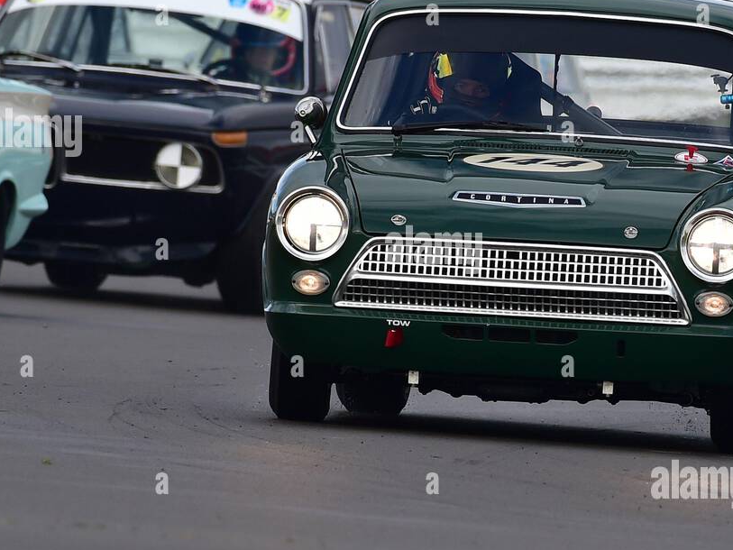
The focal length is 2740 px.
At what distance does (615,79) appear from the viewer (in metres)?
12.1

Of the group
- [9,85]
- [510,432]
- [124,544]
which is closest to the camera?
[124,544]

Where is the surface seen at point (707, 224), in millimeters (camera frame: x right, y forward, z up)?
(1135, 9117, 167)

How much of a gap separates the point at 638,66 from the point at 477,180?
147 centimetres

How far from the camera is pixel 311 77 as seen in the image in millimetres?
15934

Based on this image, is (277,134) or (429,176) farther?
(277,134)

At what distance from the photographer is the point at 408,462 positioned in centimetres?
892

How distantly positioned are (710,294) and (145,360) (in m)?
3.81

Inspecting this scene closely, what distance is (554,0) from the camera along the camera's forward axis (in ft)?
33.8

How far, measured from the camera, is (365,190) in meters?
9.37

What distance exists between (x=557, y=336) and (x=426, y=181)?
715 mm

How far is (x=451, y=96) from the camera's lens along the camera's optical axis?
1021 centimetres

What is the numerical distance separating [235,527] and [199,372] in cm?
452

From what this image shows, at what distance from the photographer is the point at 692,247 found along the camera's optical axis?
358 inches

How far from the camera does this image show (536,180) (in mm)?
9381

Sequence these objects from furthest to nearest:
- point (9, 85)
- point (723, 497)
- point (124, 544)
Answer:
1. point (9, 85)
2. point (723, 497)
3. point (124, 544)

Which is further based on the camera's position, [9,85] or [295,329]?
[9,85]

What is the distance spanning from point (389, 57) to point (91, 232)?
514cm

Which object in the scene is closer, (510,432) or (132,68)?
(510,432)

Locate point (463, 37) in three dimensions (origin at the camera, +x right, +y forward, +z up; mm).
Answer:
(363, 10242, 887)

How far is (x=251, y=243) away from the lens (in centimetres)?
1530

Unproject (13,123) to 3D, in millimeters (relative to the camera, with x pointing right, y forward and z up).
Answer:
(-1836, 14312, 789)

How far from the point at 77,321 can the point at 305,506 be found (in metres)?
6.53
